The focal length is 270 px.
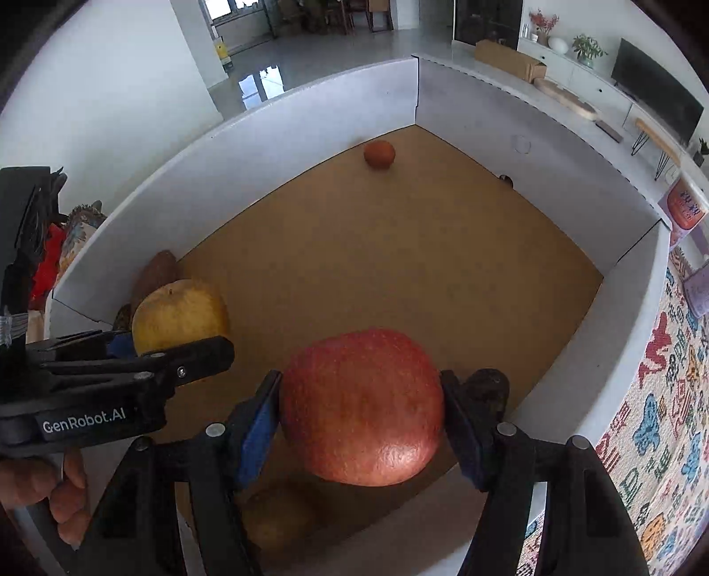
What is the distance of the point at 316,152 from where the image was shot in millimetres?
238

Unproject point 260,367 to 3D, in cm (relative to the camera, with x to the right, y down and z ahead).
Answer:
(-7.1, 4.6, 18.6)

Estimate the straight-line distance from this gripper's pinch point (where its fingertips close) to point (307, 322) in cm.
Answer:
8.1

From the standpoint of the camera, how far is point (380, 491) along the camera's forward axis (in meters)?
0.146

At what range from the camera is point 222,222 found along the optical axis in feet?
0.762

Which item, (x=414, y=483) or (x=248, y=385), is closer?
(x=414, y=483)

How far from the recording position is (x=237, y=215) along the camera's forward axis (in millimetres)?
240

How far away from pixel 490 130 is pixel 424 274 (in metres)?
0.172

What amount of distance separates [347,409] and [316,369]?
0.063 ft

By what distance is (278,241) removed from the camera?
0.227 m

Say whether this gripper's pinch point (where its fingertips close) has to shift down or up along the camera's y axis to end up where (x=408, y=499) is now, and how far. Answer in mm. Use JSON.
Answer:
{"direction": "down", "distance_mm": 88}

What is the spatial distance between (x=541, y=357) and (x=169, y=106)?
195.6 centimetres

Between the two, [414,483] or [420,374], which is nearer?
[420,374]

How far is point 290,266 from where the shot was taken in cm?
21.6

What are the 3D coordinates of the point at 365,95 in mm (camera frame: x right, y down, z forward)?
(6, -204, 209)

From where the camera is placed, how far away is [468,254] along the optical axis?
20.7cm

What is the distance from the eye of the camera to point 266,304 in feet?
0.674

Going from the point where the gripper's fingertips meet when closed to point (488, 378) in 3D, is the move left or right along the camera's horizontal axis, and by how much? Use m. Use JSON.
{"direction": "right", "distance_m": 0.077}

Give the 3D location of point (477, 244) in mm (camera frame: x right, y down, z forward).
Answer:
(99, -50, 209)

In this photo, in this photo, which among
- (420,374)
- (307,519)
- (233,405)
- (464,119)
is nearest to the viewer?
(420,374)

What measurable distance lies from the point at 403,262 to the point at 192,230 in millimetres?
192

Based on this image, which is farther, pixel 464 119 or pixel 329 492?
pixel 464 119

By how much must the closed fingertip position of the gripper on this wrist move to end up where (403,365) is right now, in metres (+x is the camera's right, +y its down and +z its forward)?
(0.015, -0.015, -0.035)

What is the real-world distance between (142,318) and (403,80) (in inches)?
12.02

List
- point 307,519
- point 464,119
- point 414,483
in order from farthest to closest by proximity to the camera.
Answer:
point 464,119, point 414,483, point 307,519

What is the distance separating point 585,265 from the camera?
192 mm
